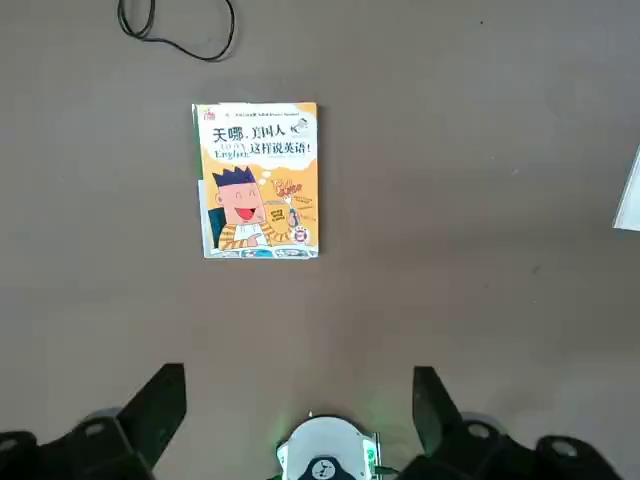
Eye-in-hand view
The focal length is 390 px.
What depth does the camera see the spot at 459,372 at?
27.6 in
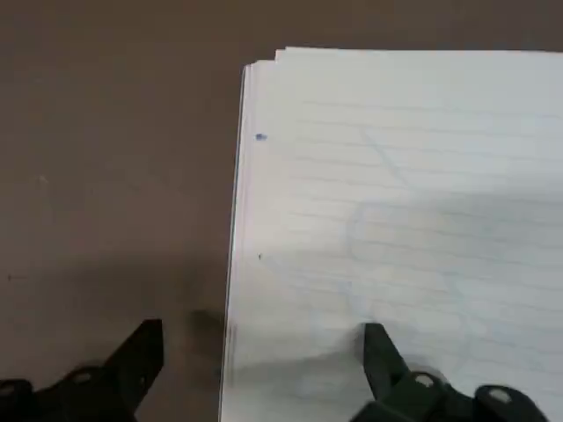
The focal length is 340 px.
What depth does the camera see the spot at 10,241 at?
6.8 in
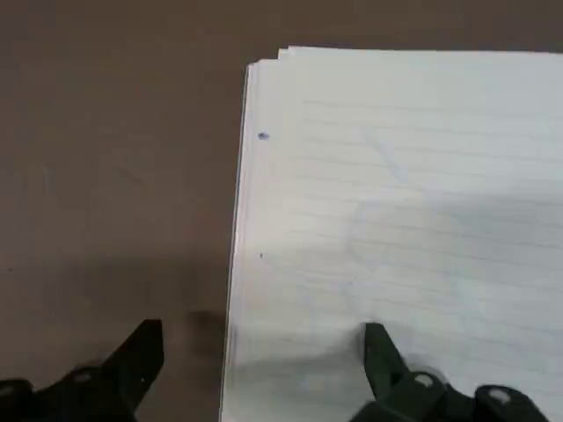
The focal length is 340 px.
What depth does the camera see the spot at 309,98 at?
5.8 in
